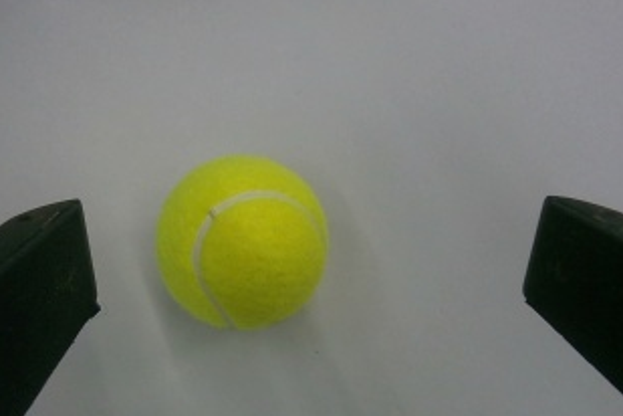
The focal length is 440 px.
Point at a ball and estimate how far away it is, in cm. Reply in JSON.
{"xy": [242, 241], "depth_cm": 14.1}
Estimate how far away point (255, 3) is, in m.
0.269
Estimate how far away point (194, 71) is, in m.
0.246
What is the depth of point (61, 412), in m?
0.174
